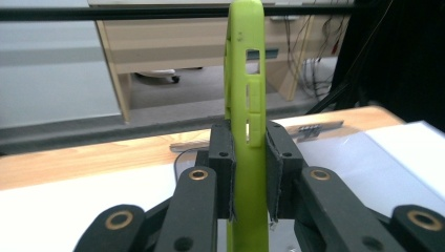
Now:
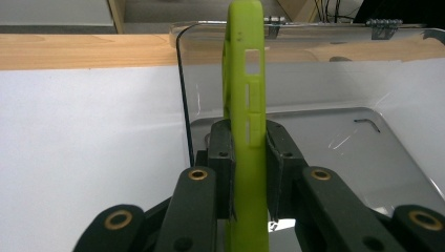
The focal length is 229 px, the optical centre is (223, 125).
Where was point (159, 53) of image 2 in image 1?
[162, 151]
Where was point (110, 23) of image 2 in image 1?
[118, 112]
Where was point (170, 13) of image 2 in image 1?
[170, 97]
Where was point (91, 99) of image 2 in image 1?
[114, 197]
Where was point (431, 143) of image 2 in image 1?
[378, 202]
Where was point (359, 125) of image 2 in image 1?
hidden
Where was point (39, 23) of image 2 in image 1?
[58, 120]
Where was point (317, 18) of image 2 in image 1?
[298, 86]
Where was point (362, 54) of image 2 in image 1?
hidden
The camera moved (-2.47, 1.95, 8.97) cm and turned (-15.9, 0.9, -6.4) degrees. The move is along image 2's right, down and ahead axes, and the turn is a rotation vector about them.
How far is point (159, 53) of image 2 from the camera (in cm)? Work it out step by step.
Match in image 1: (162, 151)
Lens distortion: small
With the camera's turn undone = (162, 151) rotated by (15.9, -0.9, 6.4) degrees = (158, 80)
Parallax in y = 80 - 53 = 27 px
Pixels from centre = 80 - 125 = -45 px
Depth = (focal length * move down - pixels from centre * move ahead) / parallax = (229 * 1.95 - (-45) * 8.97) / 27 = (446.55 - (-403.65)) / 27 = 850.2 / 27 = 31.5 cm
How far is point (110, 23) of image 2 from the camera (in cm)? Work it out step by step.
Match in image 1: (118, 112)
Lens distortion: small
With the camera's turn undone = (118, 112) rotated by (15.9, -0.9, 6.4) degrees = (113, 32)
Parallax in y = 32 - 23 = 9 px, too small to triangulate
Estimated depth: about 123.6 cm
